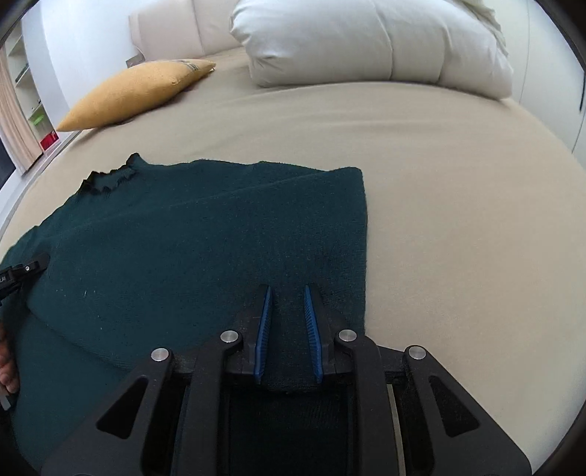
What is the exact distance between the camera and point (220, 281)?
0.386 ft

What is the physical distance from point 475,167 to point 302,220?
7.25 inches

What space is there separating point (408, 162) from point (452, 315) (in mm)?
130

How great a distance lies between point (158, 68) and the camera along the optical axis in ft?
1.24

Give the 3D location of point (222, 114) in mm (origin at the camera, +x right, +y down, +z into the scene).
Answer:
(-99, -177, 283)

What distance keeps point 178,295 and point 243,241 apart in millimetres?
50

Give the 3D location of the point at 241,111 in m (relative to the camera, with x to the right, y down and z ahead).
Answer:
(-0.070, -0.176, 0.278)

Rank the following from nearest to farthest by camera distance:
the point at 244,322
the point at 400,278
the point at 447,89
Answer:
the point at 244,322, the point at 400,278, the point at 447,89

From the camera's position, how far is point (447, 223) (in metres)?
0.13

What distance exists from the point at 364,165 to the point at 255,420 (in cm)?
18.2

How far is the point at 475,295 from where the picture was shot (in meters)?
0.10

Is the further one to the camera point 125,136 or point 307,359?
point 125,136

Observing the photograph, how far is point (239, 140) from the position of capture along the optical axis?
0.725 feet

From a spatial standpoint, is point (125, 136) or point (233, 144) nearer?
point (233, 144)

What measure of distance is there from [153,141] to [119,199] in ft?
0.46

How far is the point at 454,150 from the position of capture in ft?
0.59

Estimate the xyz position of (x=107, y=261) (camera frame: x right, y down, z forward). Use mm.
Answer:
(-142, 18, 133)

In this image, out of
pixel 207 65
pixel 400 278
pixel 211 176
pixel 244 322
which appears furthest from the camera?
pixel 207 65

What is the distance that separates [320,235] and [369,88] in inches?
11.75

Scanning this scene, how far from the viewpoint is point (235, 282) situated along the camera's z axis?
0.12 m

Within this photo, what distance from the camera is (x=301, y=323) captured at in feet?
0.33

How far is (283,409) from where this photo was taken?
0.07 m
